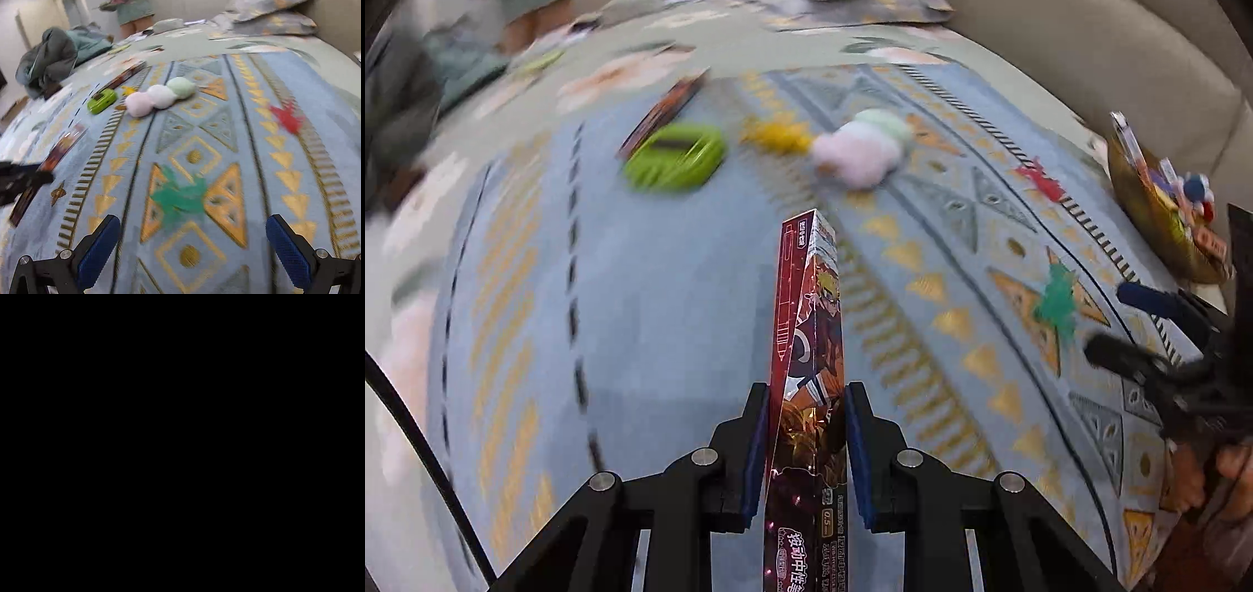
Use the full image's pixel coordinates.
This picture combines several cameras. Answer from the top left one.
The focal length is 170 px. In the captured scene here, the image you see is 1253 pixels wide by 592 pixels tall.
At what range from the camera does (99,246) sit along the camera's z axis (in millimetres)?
74

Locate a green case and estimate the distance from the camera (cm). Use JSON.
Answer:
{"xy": [102, 101], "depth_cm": 31.1}

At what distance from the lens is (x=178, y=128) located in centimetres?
22.2

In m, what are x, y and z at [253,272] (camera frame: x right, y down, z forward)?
(0.052, 0.088, 0.093)

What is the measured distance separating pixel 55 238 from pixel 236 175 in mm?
216

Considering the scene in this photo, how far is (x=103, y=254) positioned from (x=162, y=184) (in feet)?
0.32

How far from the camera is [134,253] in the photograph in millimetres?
124

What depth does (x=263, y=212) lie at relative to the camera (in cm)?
12.3

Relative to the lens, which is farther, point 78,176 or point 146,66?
point 146,66

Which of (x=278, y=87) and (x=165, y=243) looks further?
(x=278, y=87)

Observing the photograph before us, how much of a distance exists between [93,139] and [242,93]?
24.4 cm

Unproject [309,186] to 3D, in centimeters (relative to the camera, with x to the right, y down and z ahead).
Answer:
(11.8, 3.3, 12.5)

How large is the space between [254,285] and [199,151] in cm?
13.9

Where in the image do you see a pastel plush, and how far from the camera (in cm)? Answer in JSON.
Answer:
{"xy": [160, 95], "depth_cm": 25.9}

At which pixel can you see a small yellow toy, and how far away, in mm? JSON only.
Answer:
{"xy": [128, 90], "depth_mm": 305}

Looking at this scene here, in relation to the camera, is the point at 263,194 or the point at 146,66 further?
the point at 146,66

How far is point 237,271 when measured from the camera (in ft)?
0.32

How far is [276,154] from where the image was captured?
6.31 inches

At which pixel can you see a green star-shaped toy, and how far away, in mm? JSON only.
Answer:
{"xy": [180, 196], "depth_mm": 153}

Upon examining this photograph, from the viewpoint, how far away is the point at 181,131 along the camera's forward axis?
216mm

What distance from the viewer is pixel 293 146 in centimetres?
16.1

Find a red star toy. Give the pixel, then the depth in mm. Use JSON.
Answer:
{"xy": [287, 118], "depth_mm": 191}
